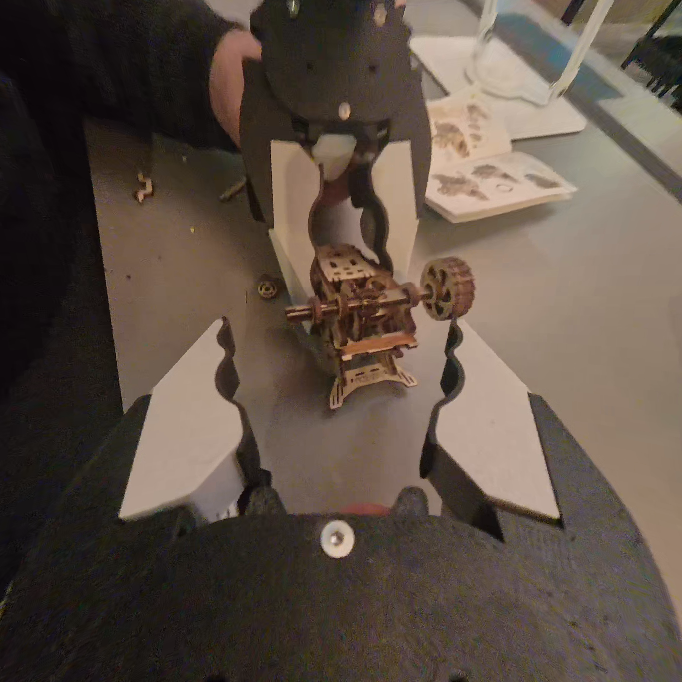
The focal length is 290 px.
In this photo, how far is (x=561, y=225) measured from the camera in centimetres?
28.2

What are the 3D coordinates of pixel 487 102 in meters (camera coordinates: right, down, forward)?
(0.182, -0.295, 0.355)

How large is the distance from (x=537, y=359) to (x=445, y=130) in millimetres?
249

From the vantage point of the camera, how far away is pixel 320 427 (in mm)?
171

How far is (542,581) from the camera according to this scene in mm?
45

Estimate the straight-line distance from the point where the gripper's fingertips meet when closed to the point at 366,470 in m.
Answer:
0.092

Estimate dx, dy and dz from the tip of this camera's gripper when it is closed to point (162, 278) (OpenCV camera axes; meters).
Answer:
(-0.124, -0.028, 0.044)

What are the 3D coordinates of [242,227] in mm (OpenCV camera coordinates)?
(-77, -89, 225)

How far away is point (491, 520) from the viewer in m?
0.059

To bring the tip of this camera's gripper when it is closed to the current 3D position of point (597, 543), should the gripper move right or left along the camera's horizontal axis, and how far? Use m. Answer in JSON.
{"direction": "right", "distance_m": 0.047}

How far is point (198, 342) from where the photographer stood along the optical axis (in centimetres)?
10.6

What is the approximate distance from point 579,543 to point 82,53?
36.8 centimetres

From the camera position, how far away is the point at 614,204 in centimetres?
30.9

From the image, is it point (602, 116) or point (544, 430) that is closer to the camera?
point (544, 430)

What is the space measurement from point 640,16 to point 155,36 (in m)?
4.630

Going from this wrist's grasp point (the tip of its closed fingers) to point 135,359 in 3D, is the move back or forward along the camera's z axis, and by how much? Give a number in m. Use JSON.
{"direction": "forward", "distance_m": 0.019}

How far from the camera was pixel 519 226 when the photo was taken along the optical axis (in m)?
0.273

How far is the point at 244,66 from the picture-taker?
12.8 centimetres

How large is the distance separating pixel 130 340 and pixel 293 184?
0.135 metres

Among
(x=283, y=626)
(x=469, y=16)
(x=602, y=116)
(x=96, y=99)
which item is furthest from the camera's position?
(x=469, y=16)

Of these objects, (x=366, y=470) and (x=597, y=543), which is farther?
(x=366, y=470)

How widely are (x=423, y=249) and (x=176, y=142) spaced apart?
23.8cm

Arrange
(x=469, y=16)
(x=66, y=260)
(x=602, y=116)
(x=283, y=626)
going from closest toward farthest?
(x=283, y=626)
(x=66, y=260)
(x=602, y=116)
(x=469, y=16)

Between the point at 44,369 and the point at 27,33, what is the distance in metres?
0.237

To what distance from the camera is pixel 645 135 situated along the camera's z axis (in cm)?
38.8

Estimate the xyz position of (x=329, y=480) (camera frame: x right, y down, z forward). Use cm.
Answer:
(-0.6, 7.8, 16.0)

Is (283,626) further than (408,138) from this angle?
No
